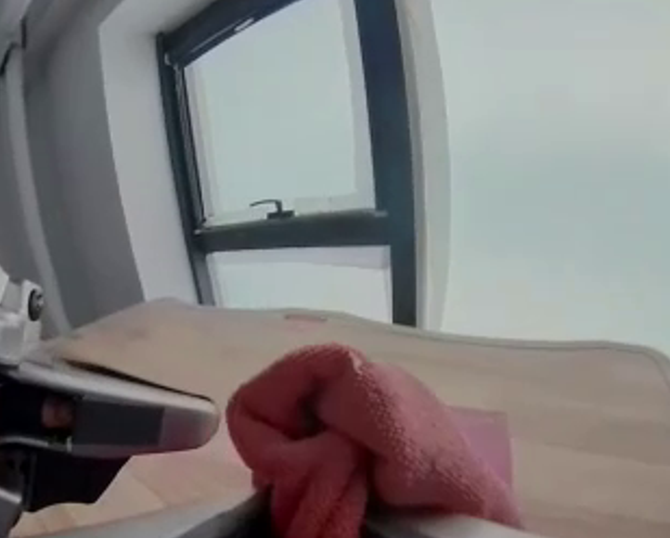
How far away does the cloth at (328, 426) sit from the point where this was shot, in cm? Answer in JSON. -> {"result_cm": 8.1}
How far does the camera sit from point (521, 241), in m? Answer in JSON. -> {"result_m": 0.846}
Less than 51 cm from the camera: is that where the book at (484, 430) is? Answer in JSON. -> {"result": true}
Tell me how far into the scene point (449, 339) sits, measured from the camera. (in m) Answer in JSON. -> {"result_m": 0.548}
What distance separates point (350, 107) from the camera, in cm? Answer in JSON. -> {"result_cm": 98.8}
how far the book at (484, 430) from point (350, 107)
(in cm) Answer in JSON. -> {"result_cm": 98.5}
